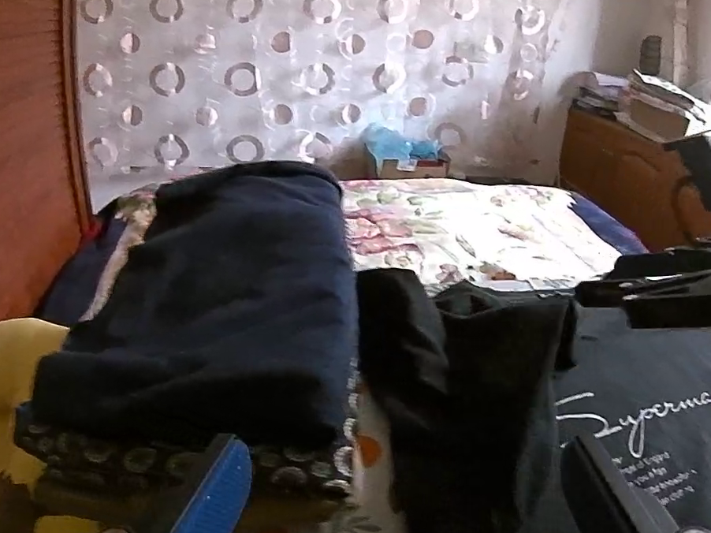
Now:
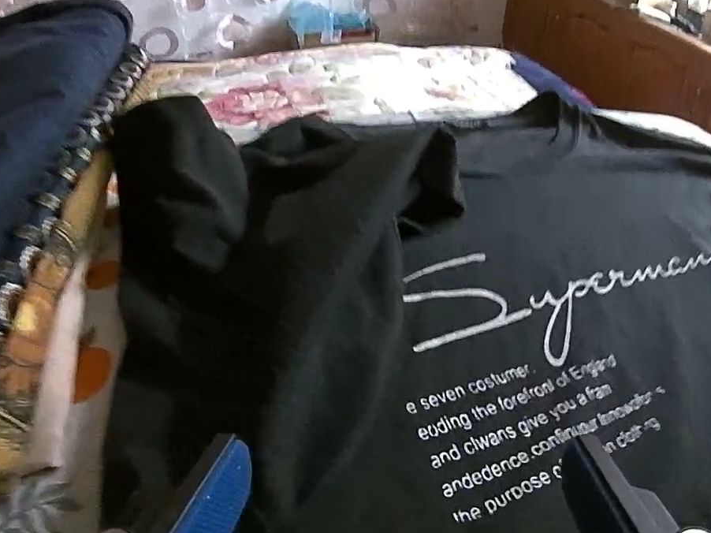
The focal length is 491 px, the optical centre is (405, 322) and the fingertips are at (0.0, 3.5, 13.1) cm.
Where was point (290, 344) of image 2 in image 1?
[511, 448]
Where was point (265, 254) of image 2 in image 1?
[480, 389]
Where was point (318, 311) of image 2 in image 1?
[523, 426]
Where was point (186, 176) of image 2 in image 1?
[421, 332]
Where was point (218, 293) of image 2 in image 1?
[449, 411]
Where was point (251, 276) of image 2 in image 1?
[471, 402]
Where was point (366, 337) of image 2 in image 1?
[545, 442]
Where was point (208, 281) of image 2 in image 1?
[446, 402]
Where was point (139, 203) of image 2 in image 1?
[389, 345]
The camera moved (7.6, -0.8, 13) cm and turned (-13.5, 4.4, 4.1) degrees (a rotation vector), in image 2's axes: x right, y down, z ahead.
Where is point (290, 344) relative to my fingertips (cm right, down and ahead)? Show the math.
In image 1: (511, 448)
Lens distortion: small
Without the rotation = (511, 448) rotated by (13.5, -4.4, -4.1) degrees = (474, 323)
Shift in x = 474 - 290 = 184 px
Pixels from centre = 474 - 405 = 69 px
Depth = (focal length * move right - pixels from centre * move ahead) / shift = (491 * 7.6 - 69 * 13) / 184 = (3731.6 - 897) / 184 = 2834.6 / 184 = 15.4 cm
Right of the camera = (x - centre x) * depth / focal length = (290 - 405) * 15.4 / 491 = -3.6 cm
Down from the camera = (y - centre y) * depth / focal length = (344 - 322) * 15.4 / 491 = 0.7 cm
From the fingertips = (right, down, depth) - fingertips = (-3.6, 0.7, 15.4) - (0.0, 3.5, 13.1) = (-3.6, -2.8, 2.3) cm
Would closing now pinch that exact spot? no
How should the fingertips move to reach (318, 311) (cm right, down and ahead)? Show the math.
In image 1: (523, 426)
Lens distortion: small
Without the rotation = (523, 426) rotated by (13.5, -4.4, -4.1) degrees = (485, 301)
Shift in x = 485 - 318 = 167 px
Pixels from centre = 485 - 405 = 80 px
Depth = (focal length * move right - pixels from centre * move ahead) / shift = (491 * 7.6 - 80 * 13) / 167 = (3731.6 - 1040) / 167 = 2691.6 / 167 = 16.1 cm
Right of the camera = (x - centre x) * depth / focal length = (318 - 405) * 16.1 / 491 = -2.9 cm
Down from the camera = (y - centre y) * depth / focal length = (311 - 322) * 16.1 / 491 = -0.4 cm
From the fingertips = (right, down, depth) - fingertips = (-2.9, -0.4, 16.1) - (0.0, 3.5, 13.1) = (-2.9, -3.9, 3.0) cm
Would closing now pinch that exact spot? no
